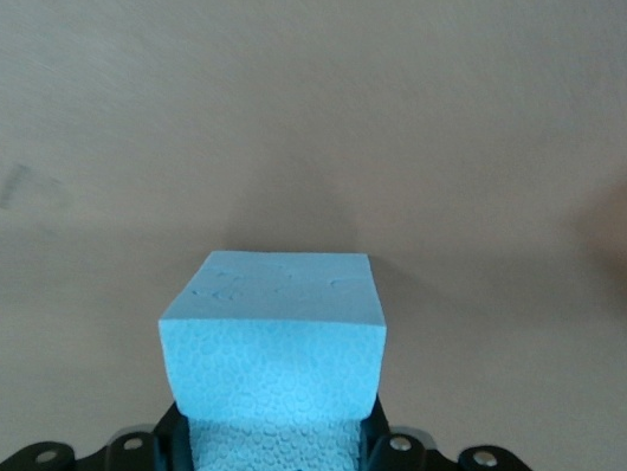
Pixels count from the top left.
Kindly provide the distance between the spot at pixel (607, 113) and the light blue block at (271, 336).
0.149m

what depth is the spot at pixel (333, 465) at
0.126m

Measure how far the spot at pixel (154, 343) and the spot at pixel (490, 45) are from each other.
0.171m

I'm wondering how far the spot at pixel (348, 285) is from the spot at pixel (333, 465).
0.052m

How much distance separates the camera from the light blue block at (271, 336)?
0.117m

